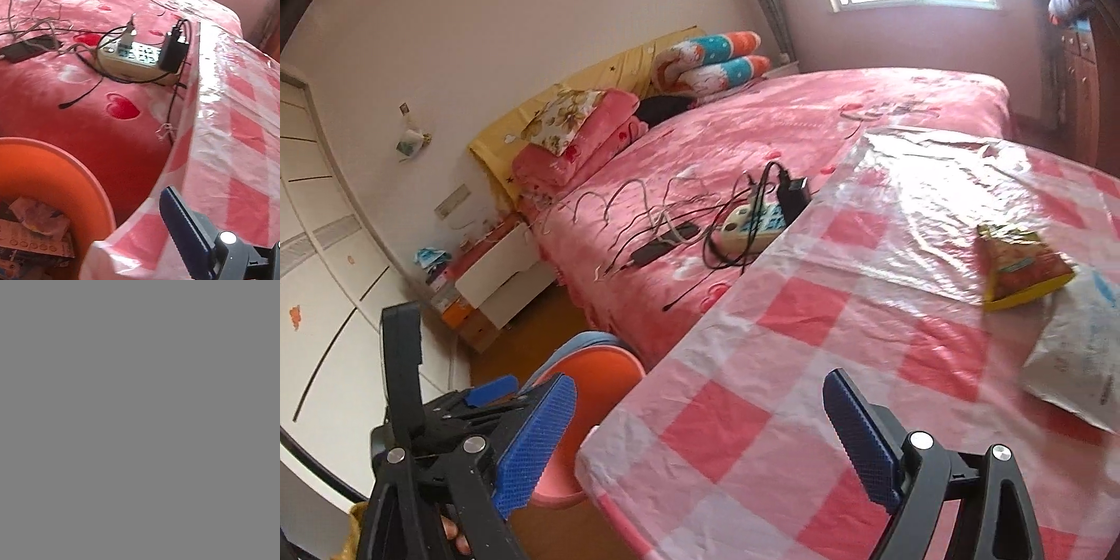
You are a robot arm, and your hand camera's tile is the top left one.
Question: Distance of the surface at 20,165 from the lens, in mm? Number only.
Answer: 254

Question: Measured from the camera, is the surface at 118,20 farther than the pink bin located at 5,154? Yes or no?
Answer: yes

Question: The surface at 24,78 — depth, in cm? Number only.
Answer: 33.7

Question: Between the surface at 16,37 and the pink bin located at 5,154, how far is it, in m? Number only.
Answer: 0.332

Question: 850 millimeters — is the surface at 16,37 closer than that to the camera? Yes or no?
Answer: yes

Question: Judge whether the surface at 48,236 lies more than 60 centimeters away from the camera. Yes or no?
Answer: no

